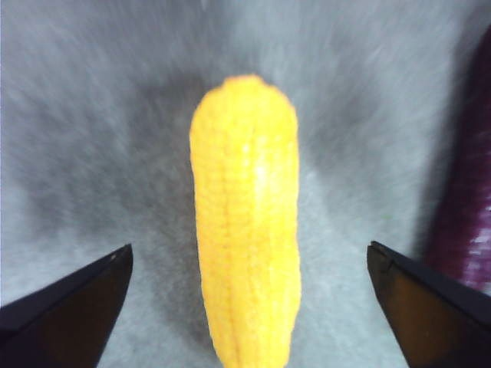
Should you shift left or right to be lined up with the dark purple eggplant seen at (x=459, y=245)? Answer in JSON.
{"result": "right"}
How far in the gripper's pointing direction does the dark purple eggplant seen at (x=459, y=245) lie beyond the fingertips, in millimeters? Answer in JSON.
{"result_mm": 32}
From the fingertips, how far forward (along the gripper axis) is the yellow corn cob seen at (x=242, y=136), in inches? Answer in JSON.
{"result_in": 0.4}
